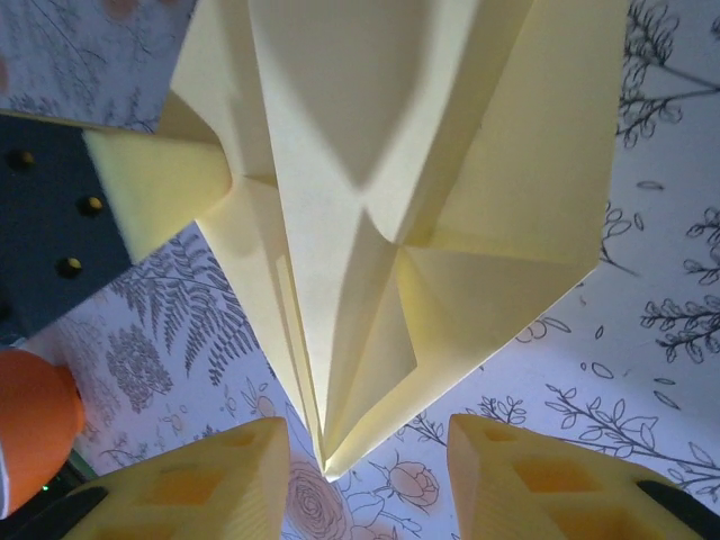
The distance between the camera and the paper plane at column 371, row 169 comes out to 11 centimeters.
The range from the camera to the spot at column 406, row 467 is 15 centimeters.
Straight-line distance, the spot at column 147, row 165 to the paper plane at column 371, row 169: 6 centimeters.
Relative to the camera, the spot at column 149, row 304 sits at a depth of 24 centimeters.
